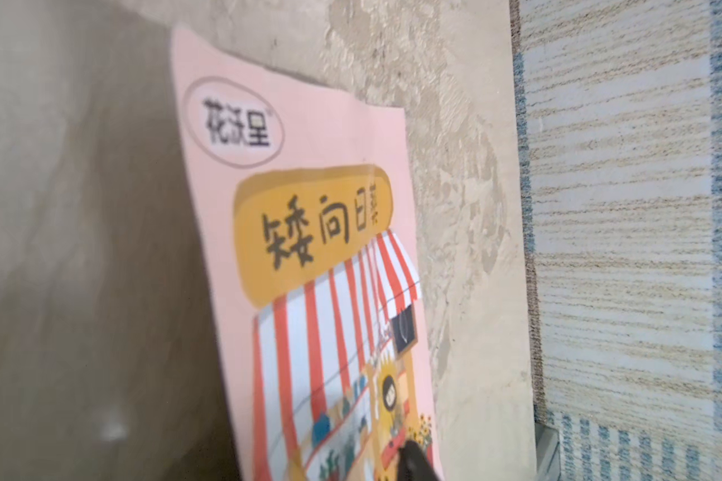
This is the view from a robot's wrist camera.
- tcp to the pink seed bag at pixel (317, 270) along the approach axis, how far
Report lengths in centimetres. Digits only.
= 1.0
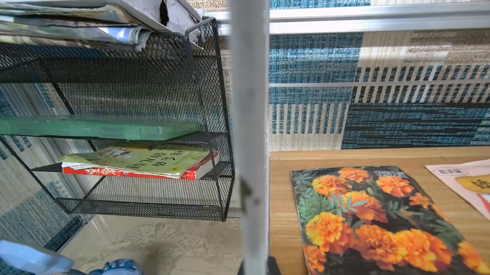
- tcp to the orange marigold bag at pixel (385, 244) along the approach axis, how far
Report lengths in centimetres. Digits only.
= 2.4
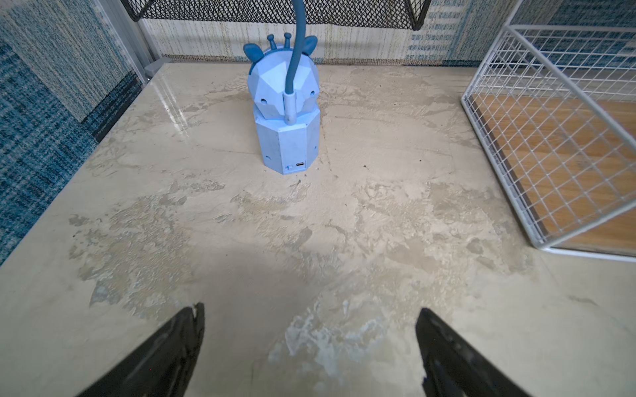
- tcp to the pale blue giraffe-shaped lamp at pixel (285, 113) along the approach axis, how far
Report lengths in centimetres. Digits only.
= 13.6
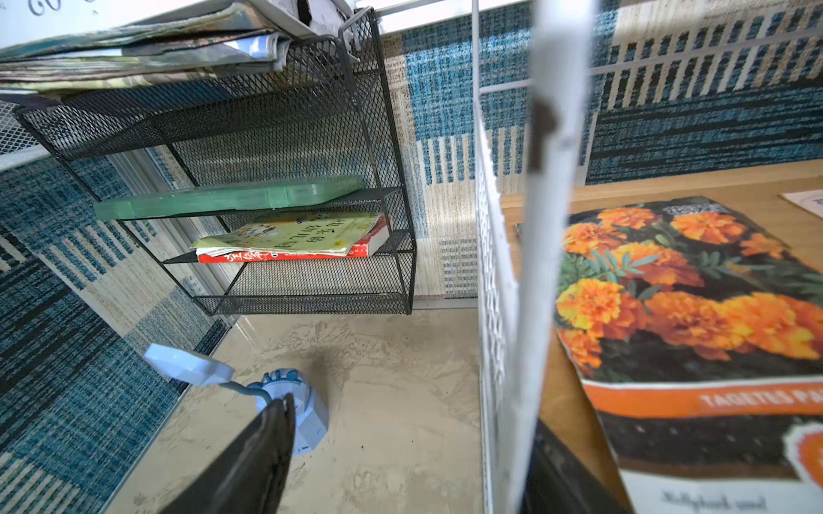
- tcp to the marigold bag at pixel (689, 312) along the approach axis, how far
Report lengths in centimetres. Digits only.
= 2.8
